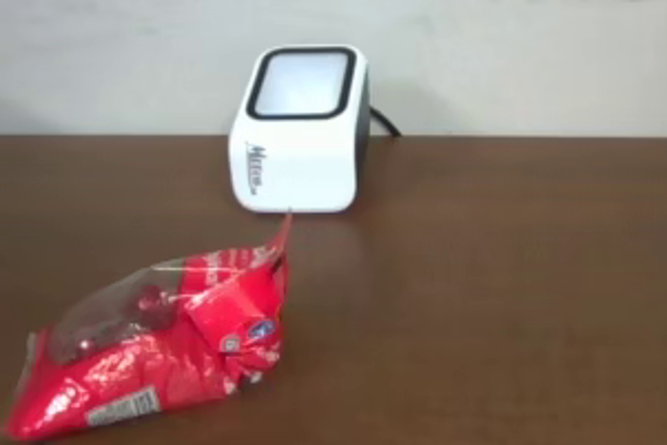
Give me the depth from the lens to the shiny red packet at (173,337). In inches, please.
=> approximately 13.3 inches
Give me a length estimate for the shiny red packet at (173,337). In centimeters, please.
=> approximately 13.8 centimeters
